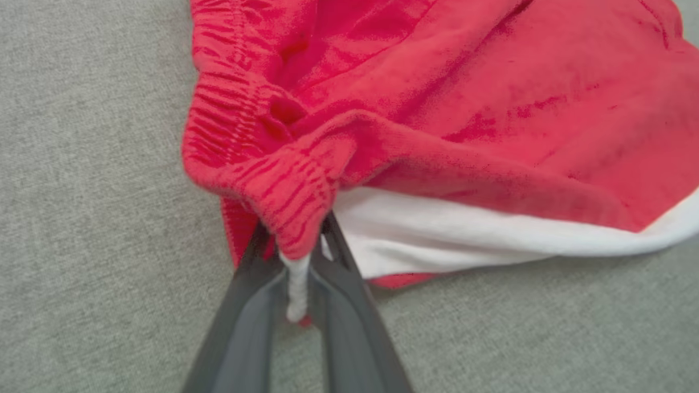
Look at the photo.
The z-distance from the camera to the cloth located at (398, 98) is 15 cm.
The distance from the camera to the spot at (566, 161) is 16 cm.
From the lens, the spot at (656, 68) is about 22 cm away.
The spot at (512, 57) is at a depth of 19 cm.
